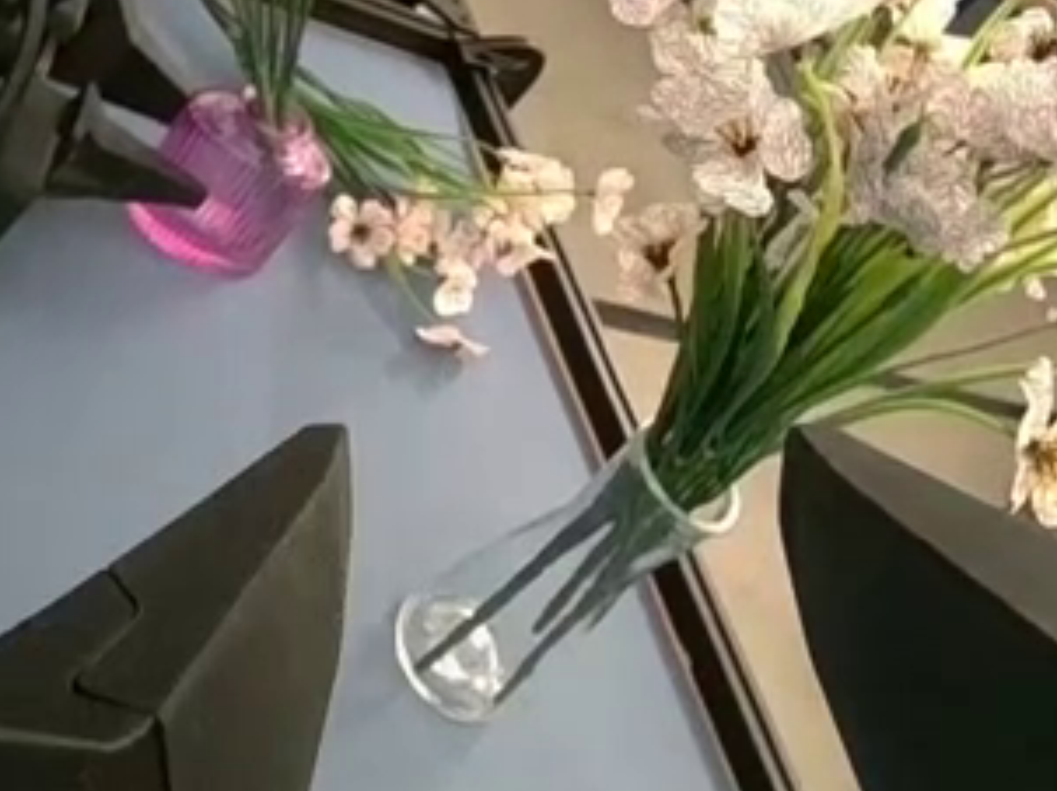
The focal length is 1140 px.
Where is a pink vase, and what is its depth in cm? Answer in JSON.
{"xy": [257, 162], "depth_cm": 47.3}
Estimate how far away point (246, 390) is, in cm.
48.4
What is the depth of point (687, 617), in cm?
54.7
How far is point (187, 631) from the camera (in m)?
0.066
